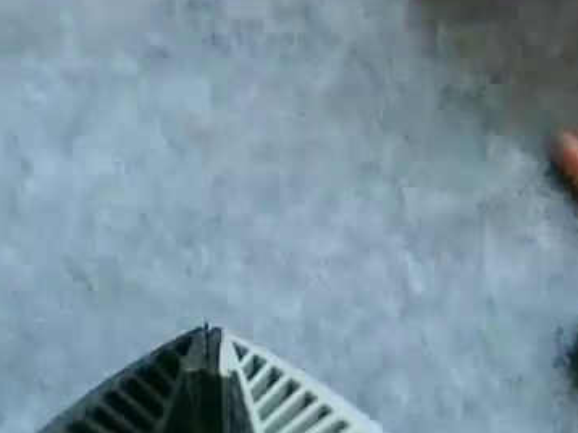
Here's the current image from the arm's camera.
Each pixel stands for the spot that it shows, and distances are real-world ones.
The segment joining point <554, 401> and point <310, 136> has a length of 86 mm.
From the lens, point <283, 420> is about 106 mm away.
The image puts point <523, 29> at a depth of 195 mm.
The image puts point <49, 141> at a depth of 197 mm.
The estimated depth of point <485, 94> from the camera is 189 mm.
